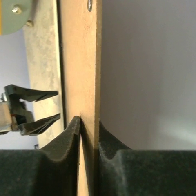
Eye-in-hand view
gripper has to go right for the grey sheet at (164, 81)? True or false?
True
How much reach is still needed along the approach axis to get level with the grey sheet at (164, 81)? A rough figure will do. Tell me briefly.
Around 45 mm to go.
